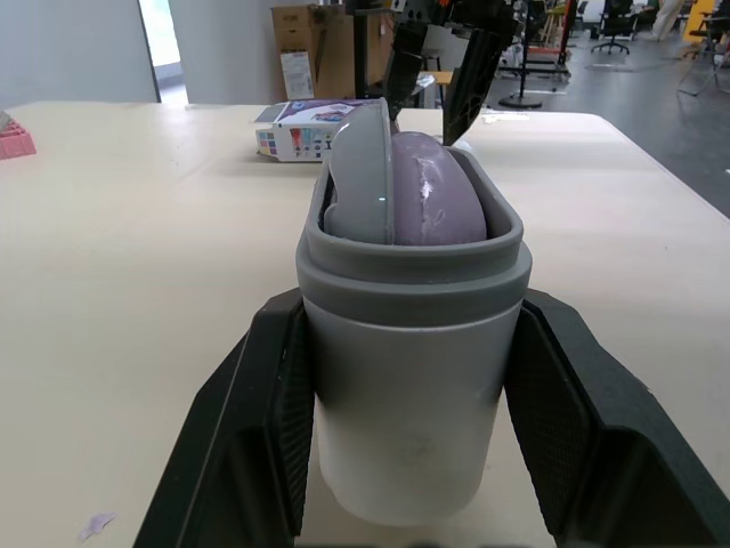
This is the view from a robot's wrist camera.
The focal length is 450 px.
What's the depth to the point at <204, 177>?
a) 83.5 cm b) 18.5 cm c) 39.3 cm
c) 39.3 cm
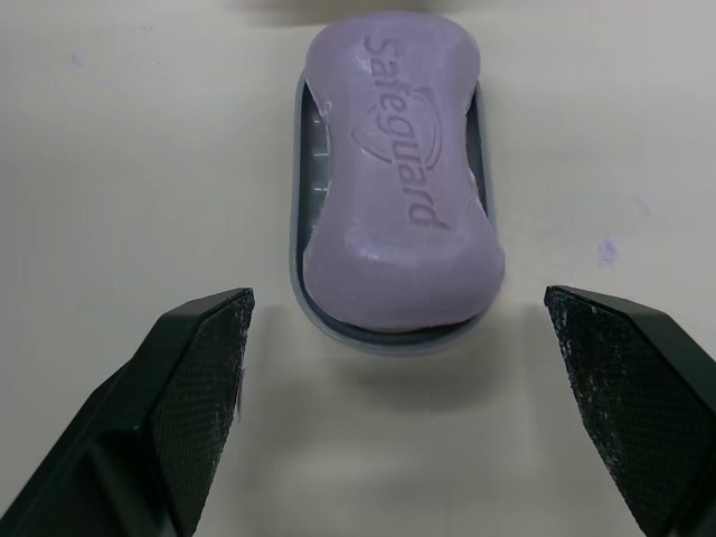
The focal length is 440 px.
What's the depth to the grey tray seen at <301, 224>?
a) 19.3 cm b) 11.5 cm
b) 11.5 cm
